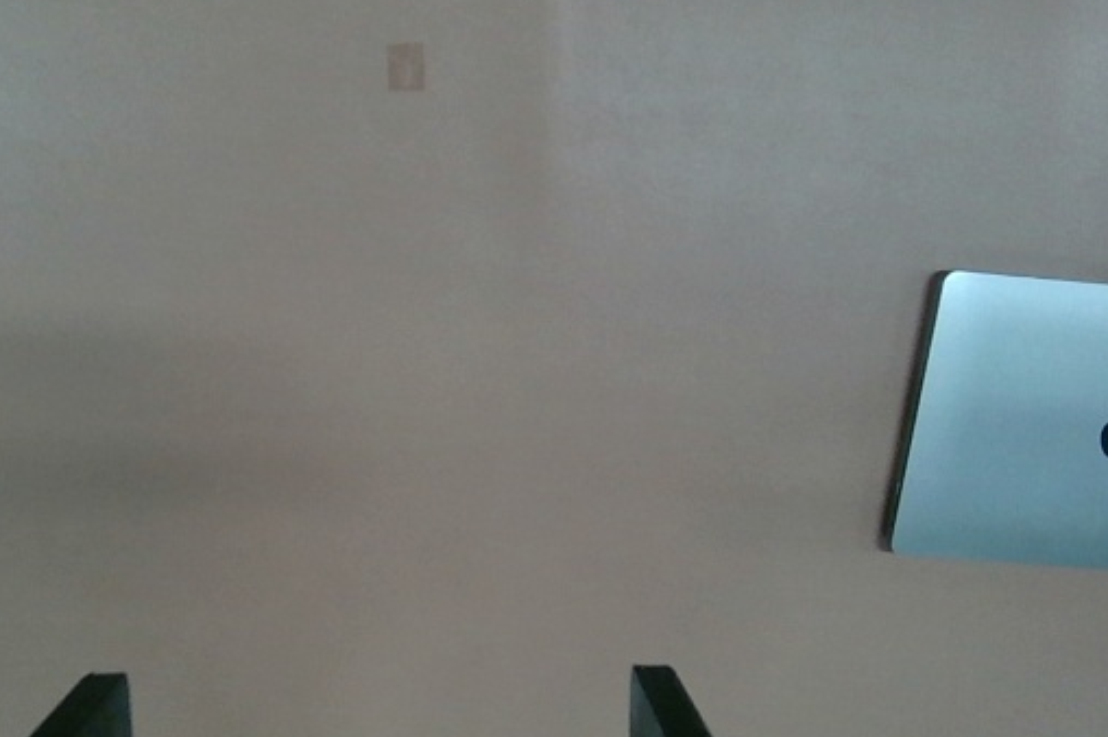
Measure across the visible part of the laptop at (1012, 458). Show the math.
Physical size ≈ 21.0 cm
Opposite edges: (1006, 559), (1025, 278)
Size in the image = √((1025 - 1006)² + (559 - 278)²) = 282 px
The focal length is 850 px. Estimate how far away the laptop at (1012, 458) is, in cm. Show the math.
Distance = focal length × physical size / size in the image = 850 × 21.0 / 282 = 63.3 cm
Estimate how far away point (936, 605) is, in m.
0.64
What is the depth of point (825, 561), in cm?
62.8
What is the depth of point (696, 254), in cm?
57.9
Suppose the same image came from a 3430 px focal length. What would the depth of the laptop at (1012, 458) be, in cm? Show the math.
Distance = focal length × physical size / size in the image = 3430 × 21.0 / 282 = 255.4 cm
